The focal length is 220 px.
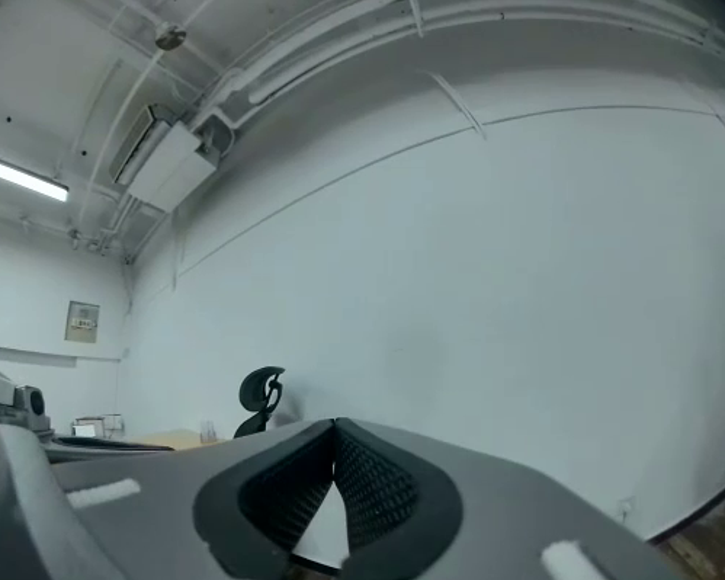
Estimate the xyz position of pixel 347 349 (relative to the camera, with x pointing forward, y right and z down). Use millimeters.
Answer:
(959, -63, 267)

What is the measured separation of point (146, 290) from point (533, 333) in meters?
3.874

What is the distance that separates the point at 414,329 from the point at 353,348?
0.281 metres

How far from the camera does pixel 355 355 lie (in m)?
0.939

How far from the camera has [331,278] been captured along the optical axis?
1084mm

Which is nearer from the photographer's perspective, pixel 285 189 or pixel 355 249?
pixel 355 249

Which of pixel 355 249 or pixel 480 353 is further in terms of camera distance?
pixel 355 249

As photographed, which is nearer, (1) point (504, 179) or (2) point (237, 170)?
(1) point (504, 179)

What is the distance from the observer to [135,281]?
8.237 ft

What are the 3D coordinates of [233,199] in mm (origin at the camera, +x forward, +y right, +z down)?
(1683, -1102, -814)

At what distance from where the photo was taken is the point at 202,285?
1.571m

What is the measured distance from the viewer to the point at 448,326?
2.704ft

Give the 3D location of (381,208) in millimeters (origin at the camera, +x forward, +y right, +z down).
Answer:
(1073, 96, -403)

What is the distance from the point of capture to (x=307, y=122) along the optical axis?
5.065 ft

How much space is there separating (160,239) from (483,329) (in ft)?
12.085

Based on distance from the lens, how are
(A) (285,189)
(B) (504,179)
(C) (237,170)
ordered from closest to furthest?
(B) (504,179)
(A) (285,189)
(C) (237,170)

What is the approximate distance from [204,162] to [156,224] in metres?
1.595

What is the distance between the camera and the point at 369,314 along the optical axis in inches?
37.81

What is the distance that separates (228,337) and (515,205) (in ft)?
5.742

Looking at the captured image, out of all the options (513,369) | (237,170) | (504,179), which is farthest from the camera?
(237,170)

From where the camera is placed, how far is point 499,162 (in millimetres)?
899

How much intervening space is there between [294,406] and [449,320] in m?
0.850

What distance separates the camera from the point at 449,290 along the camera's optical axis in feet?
2.814
